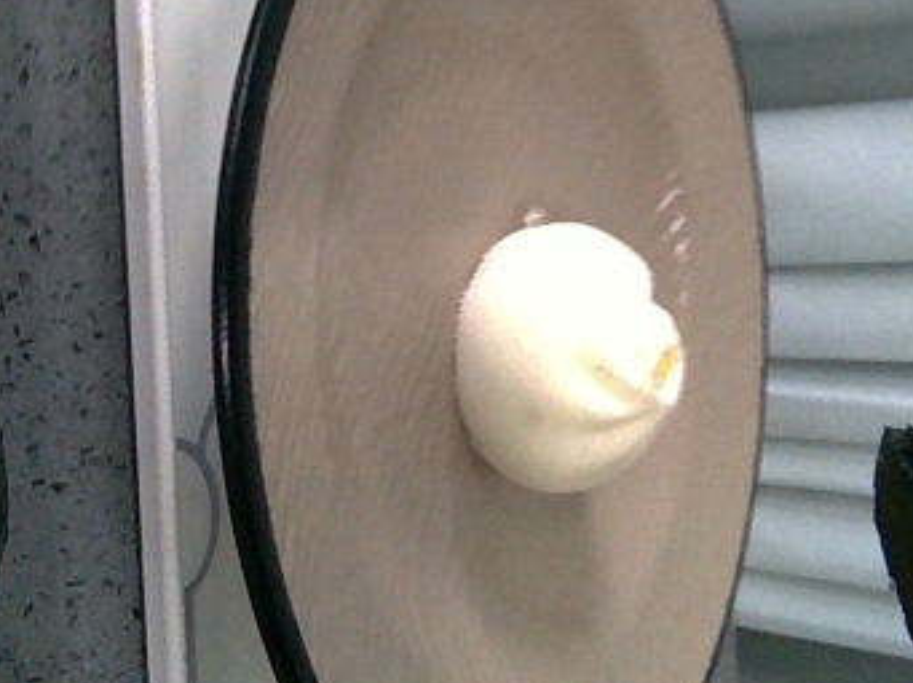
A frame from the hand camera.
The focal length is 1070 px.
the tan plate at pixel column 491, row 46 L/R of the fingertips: right
